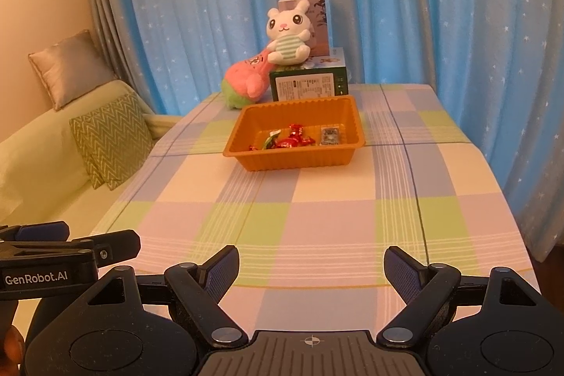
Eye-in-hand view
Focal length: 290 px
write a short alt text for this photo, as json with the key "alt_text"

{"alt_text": "a table with a checked cloth, holding a plastic basket of small items and some plush toys, beside a sofa and curtains"}

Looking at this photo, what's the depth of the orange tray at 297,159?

56.5cm

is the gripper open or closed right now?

it's open

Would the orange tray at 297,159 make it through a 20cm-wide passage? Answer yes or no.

No

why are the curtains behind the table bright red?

they're not red, they're blue with small white specks.

